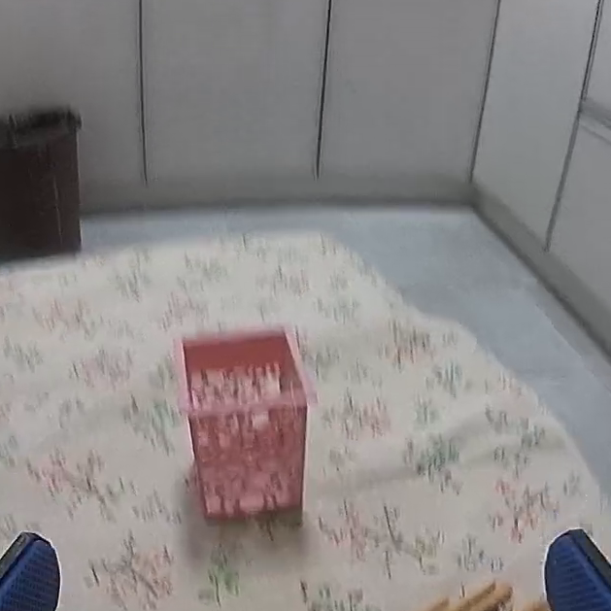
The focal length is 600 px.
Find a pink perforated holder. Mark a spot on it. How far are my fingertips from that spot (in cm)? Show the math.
Where the fingertips would meet: at (305, 530), depth ≈ 13.1 cm
Pink perforated holder: at (259, 455), depth ≈ 36.1 cm
Forward = object depth - fingertip depth = 36.1 - 13.1 = 23.0 cm
Right of the fingertips ≈ -2.8 cm
Down from the fingertips ≈ 1.4 cm
Total distance = √(forward² + right² + down²) = √(23.0² + (-2.8)² + 1.4²) = 23.2 cm
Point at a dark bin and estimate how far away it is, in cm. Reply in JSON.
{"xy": [22, 160], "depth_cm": 96.1}
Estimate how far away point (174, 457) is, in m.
0.436
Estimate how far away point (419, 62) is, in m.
1.239
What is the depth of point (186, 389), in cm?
34.2
